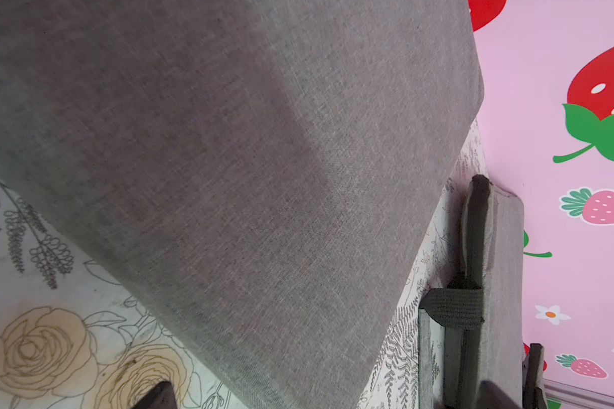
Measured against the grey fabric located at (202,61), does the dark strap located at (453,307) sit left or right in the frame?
Right

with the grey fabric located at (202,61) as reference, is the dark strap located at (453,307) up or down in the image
Down

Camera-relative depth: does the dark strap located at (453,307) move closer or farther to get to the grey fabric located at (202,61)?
Closer

